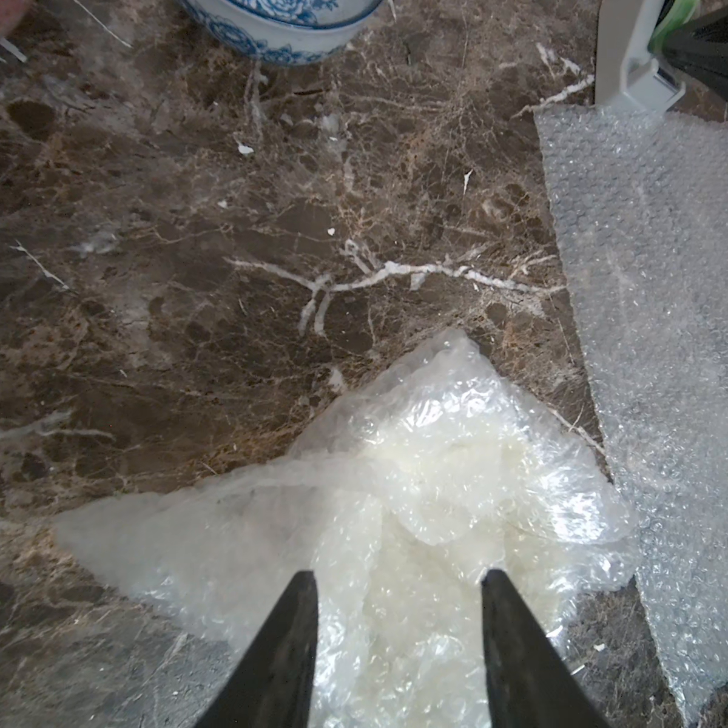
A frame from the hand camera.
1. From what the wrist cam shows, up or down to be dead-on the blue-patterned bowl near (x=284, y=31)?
up
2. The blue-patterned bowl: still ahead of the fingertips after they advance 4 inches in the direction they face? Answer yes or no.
yes
